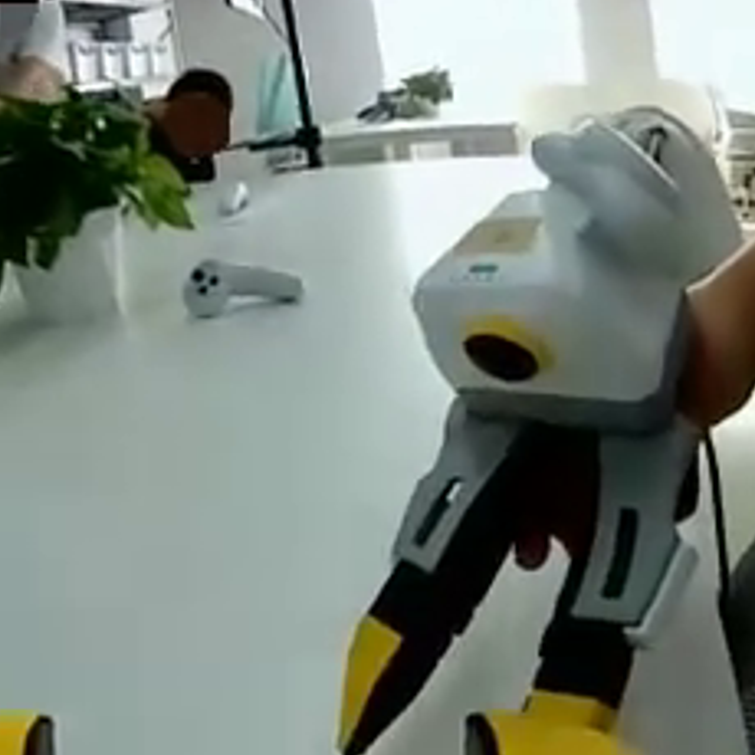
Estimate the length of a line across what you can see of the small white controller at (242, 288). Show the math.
Real size ~ 12.8 cm
Edges: (182, 288), (300, 288)
Size in the image = 300 - 182 = 118 px
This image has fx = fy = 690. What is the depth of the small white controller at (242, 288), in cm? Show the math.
Depth = focal length * real size / size in the image = 690 * 12.8 / 118 = 74.8 cm
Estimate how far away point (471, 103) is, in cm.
485.6
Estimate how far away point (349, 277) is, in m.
0.802
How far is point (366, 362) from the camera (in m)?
0.565
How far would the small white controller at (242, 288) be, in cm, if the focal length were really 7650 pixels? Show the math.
Depth = focal length * real size / size in the image = 7650 * 12.8 / 118 = 829.8 cm
